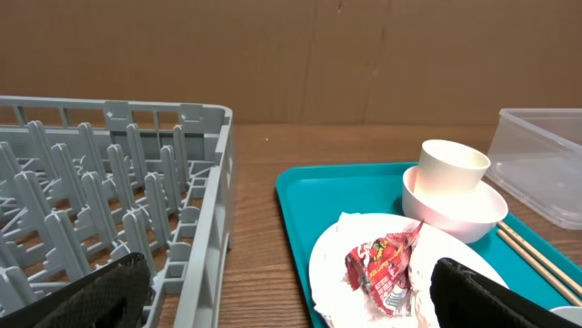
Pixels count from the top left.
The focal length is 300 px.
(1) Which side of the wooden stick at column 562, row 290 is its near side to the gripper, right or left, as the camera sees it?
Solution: left
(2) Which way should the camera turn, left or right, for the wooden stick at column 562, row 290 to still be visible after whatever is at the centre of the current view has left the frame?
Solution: right
